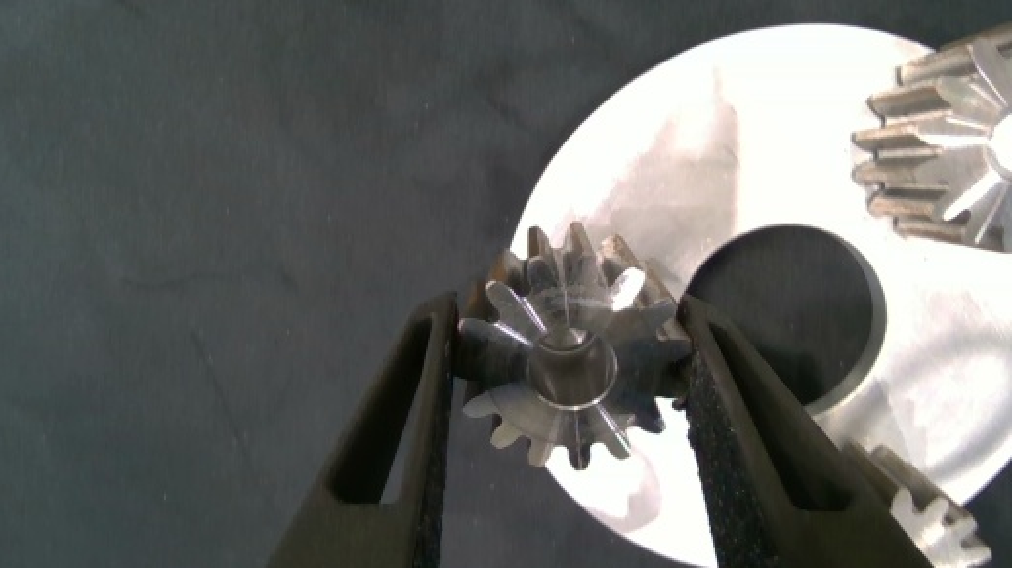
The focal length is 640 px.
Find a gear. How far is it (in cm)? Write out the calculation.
Position in the image: (995, 147)
Edges: (995, 32), (995, 248)
Size in the image = 248 - 32 = 216 px
True size ~ 4.1 cm
Depth = focal length * true size / size in the image = 640 * 4.1 / 216 = 12.1 cm
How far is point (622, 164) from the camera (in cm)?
15.3
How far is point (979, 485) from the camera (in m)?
0.17
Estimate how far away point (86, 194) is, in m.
0.17
